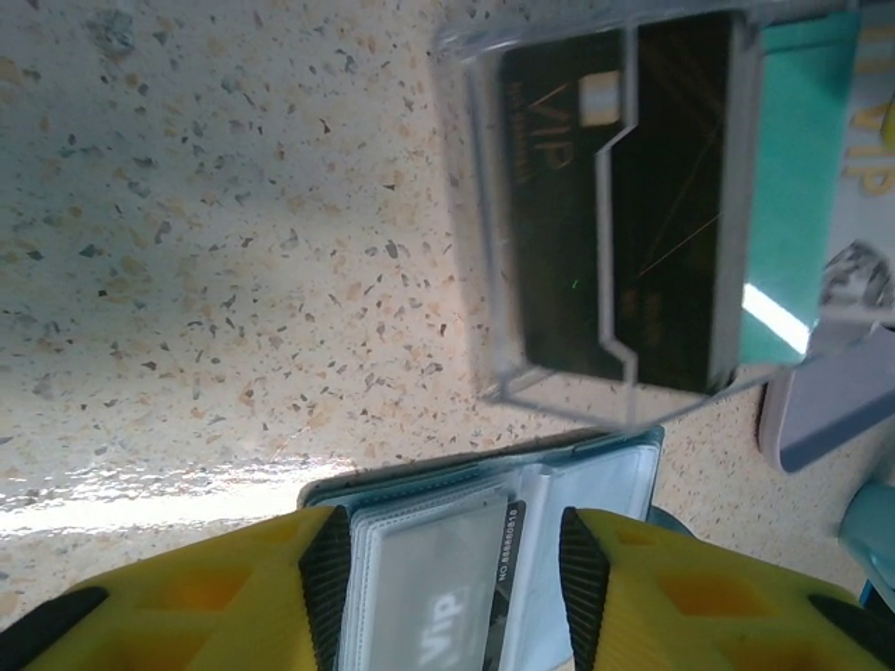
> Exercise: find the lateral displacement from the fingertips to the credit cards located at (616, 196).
Right: 4 centimetres.
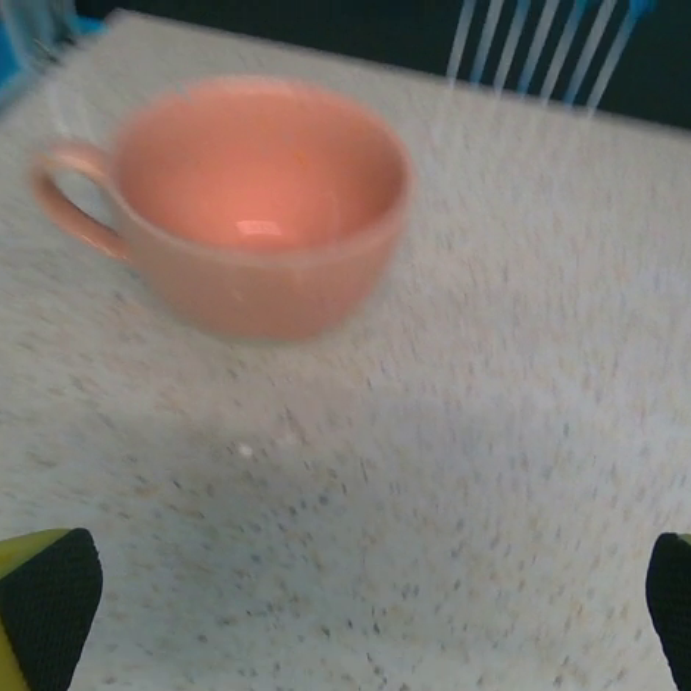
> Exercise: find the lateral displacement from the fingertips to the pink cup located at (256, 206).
Left: 6 centimetres.
